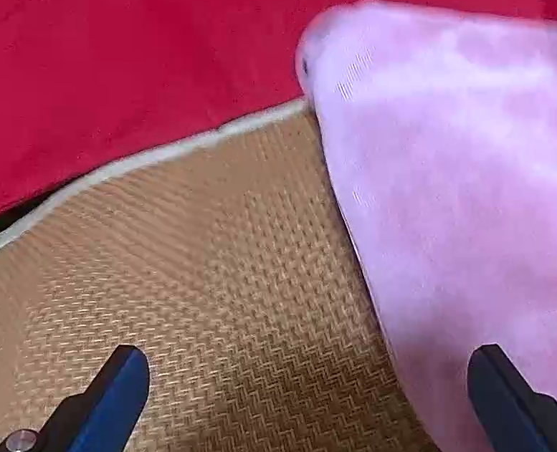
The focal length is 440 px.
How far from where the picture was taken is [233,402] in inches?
8.98

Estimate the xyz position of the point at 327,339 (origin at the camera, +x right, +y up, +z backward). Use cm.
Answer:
(2.7, -6.3, -23.9)

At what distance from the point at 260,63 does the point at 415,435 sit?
0.393 m

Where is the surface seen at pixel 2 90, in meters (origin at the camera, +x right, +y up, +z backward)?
(-0.360, 0.174, -0.472)

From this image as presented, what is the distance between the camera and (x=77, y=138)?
0.475m

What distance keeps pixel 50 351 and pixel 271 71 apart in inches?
13.61

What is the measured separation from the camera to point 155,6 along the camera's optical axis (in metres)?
0.451

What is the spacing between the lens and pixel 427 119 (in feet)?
0.644

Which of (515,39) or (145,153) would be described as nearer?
(515,39)

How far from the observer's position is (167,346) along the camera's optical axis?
0.266m

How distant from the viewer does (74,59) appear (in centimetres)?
46.3

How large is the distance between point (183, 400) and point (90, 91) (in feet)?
1.256

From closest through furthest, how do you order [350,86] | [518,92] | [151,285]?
[518,92]
[350,86]
[151,285]

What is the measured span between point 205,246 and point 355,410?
0.165m

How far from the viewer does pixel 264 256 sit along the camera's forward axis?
0.969 feet

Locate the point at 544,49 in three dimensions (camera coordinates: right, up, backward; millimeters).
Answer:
(159, 108, -217)

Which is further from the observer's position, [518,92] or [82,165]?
[82,165]

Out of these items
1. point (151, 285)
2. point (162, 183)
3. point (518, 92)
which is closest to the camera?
point (518, 92)

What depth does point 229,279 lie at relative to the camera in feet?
0.951

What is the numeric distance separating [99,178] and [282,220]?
238 millimetres

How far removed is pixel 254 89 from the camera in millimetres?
457

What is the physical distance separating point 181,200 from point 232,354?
6.33 inches

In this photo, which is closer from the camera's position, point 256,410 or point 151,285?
point 256,410
